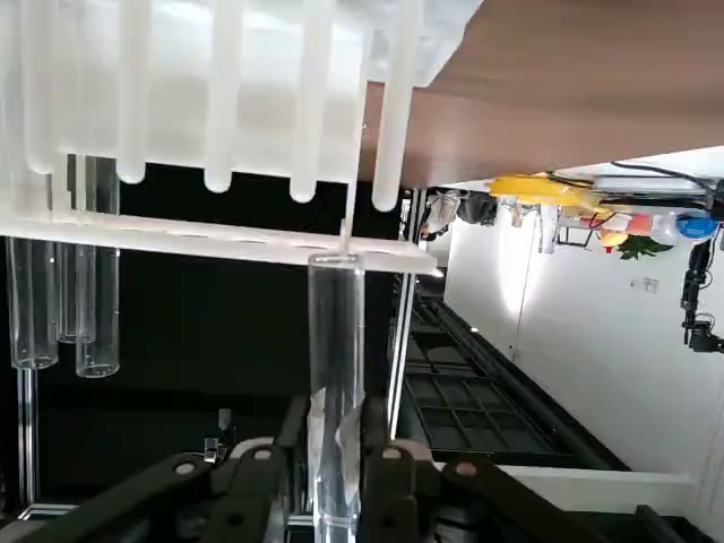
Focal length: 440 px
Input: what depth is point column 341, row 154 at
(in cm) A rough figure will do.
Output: about 18 cm
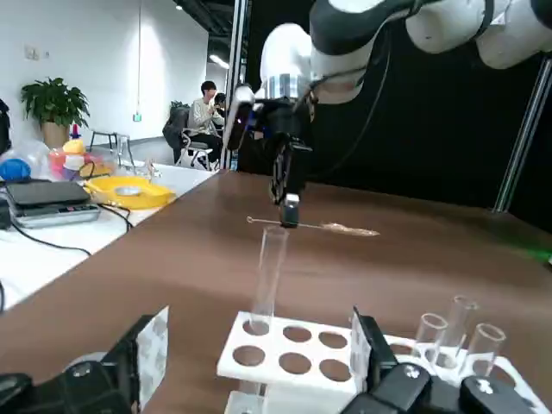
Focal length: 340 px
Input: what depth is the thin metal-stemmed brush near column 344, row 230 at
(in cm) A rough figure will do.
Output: about 84 cm
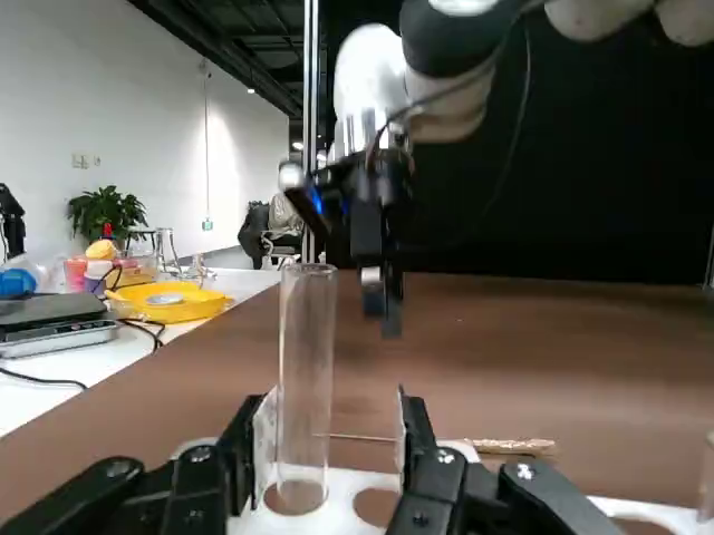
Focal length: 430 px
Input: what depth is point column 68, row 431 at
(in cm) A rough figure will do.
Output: about 37 cm
